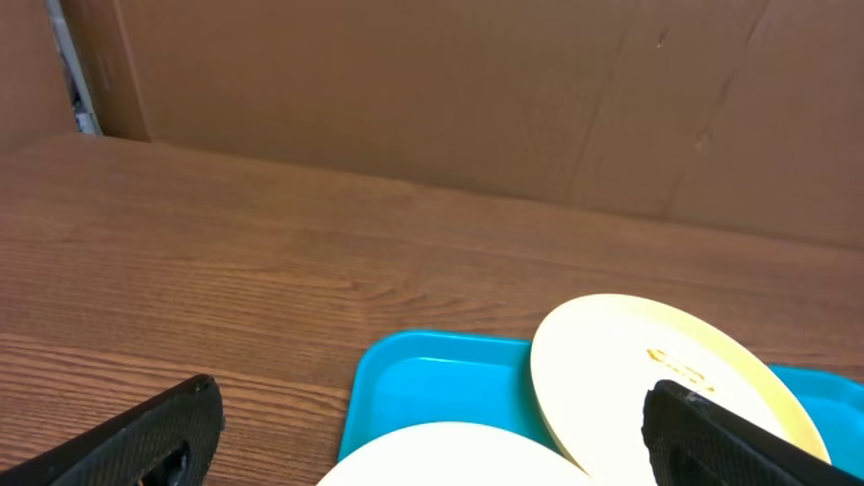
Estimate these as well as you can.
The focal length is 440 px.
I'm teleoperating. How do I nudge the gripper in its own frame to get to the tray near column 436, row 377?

Right: 2 millimeters, down: 151 millimeters, forward: 169 millimeters

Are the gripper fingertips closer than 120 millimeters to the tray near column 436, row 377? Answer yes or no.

No

